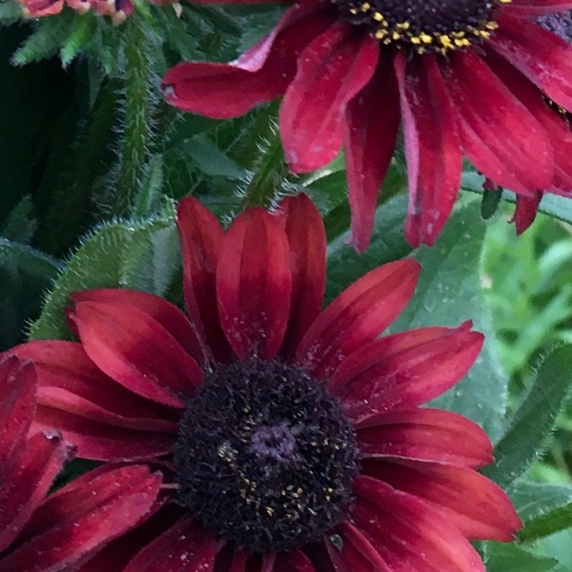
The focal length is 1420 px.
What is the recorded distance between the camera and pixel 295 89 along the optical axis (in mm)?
277

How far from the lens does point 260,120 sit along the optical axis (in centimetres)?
35

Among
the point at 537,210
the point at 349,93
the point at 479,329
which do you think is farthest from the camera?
the point at 479,329

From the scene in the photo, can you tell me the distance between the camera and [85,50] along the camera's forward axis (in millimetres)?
315

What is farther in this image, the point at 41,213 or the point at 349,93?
the point at 41,213

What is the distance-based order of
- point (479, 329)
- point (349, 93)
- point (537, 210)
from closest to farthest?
point (349, 93), point (537, 210), point (479, 329)

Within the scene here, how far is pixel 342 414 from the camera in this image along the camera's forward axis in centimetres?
31

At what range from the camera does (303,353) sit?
325 millimetres

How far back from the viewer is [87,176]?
0.37 meters

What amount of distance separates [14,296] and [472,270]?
0.42ft

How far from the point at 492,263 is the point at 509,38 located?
96cm

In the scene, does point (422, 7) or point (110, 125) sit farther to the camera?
point (110, 125)

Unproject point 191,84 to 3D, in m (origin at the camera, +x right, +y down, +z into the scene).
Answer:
(-0.02, -0.04, 0.27)

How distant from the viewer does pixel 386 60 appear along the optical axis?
0.30 m

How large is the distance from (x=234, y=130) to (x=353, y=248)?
0.06 meters

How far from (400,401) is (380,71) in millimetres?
73

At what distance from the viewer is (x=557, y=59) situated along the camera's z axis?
302 mm

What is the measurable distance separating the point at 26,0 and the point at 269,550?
0.13 meters

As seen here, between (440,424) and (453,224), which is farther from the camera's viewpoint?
(453,224)

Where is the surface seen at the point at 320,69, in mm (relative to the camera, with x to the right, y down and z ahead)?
(7, -43, 284)

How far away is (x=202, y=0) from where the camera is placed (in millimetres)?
297

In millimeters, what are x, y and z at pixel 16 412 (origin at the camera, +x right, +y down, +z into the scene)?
(-53, 25, 281)

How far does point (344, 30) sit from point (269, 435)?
0.09 meters
